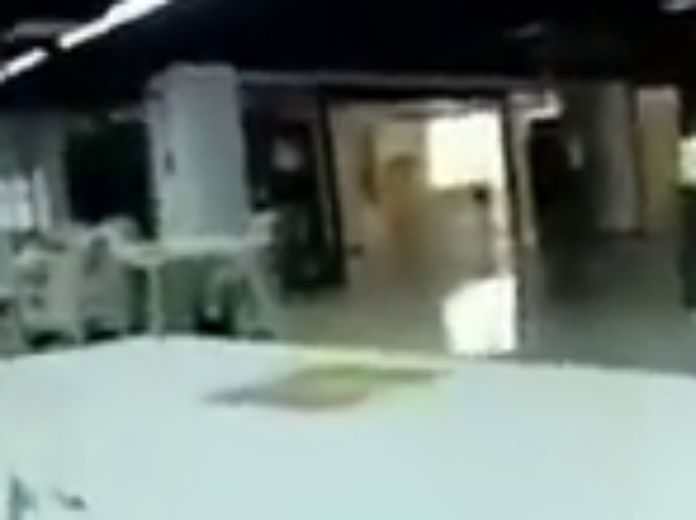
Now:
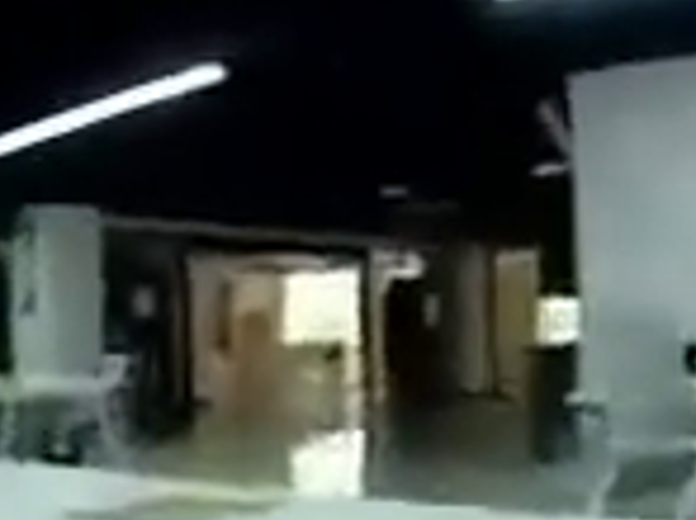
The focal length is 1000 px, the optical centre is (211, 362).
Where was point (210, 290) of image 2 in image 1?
[353, 138]
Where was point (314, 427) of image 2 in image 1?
[467, 273]
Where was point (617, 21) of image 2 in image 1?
out of view
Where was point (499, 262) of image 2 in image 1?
[640, 100]
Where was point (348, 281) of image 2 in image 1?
[489, 124]
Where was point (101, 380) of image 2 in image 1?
[247, 239]
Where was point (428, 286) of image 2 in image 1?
[569, 127]
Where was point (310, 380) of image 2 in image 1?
[460, 223]
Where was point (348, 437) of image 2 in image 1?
[500, 284]
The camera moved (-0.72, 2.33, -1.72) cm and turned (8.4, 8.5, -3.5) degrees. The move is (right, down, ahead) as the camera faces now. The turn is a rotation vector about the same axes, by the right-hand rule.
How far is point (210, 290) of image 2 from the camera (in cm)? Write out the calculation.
In image 1: (353, 138)
Lens distortion: small
Without the rotation = (353, 138) rotated by (-8.4, -8.5, 3.5) degrees = (211, 294)
Parallax in y = 294 - 290 = 4 px, too small to triangulate
Depth by eye ≈ 461.6 cm
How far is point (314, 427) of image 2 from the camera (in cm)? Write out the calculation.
In image 1: (467, 273)
Lens distortion: small
Without the rotation = (467, 273) rotated by (-8.4, -8.5, 3.5) degrees = (314, 431)
Parallax in y = 431 - 427 = 4 px, too small to triangulate
Depth by eye ≈ 446.5 cm
